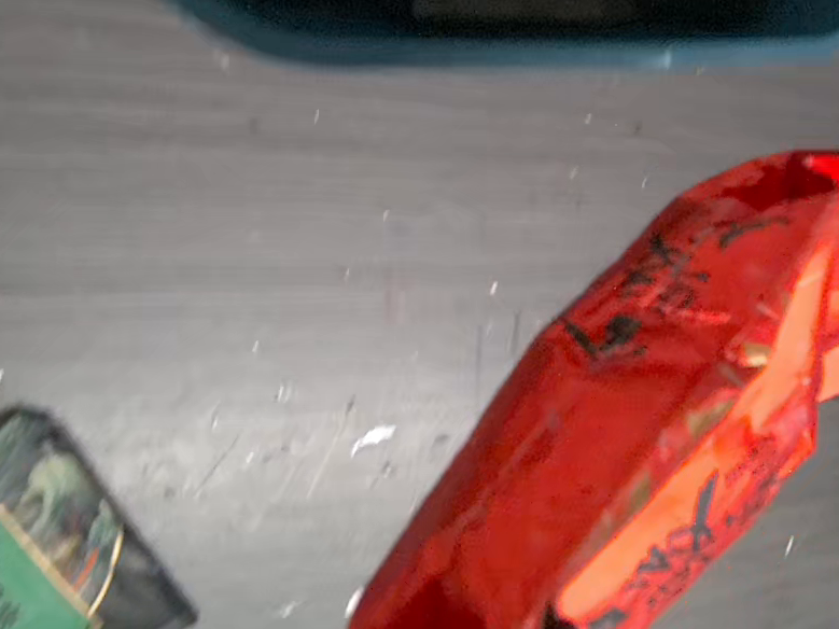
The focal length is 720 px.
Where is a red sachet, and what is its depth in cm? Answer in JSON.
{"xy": [648, 428], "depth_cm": 8.1}
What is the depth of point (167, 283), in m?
0.213
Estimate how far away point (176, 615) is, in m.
0.234
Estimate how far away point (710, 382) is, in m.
0.084
